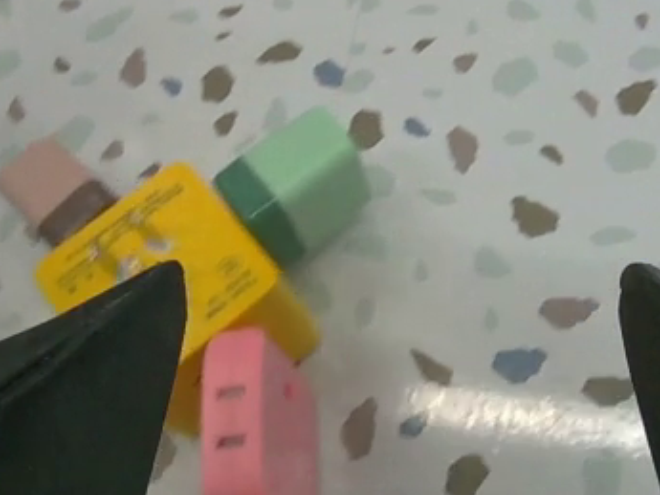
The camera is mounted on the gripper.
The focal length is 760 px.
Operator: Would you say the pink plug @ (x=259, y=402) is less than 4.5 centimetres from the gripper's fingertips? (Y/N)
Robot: N
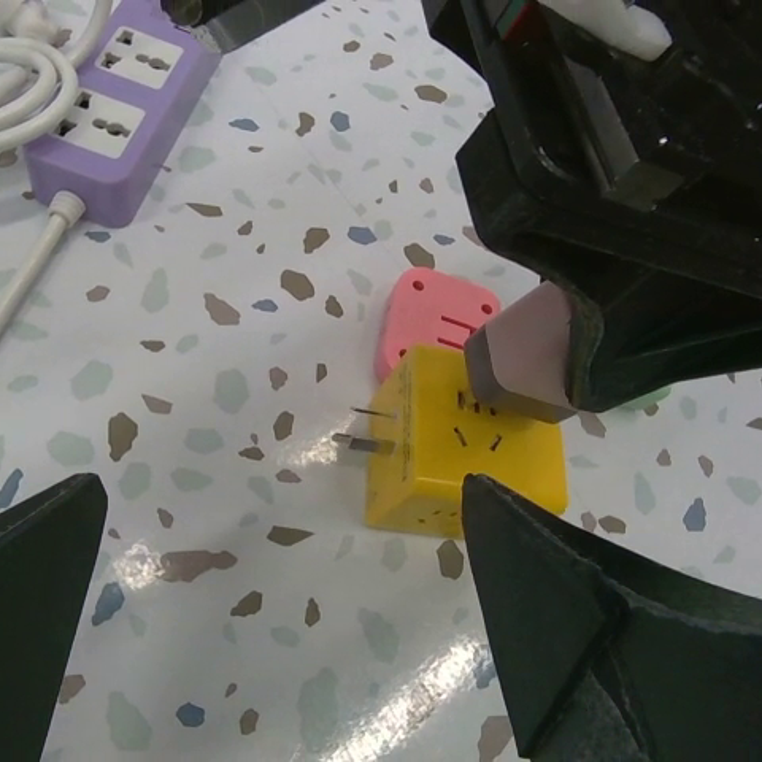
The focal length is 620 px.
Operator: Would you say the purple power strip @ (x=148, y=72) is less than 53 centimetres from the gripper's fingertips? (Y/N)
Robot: Y
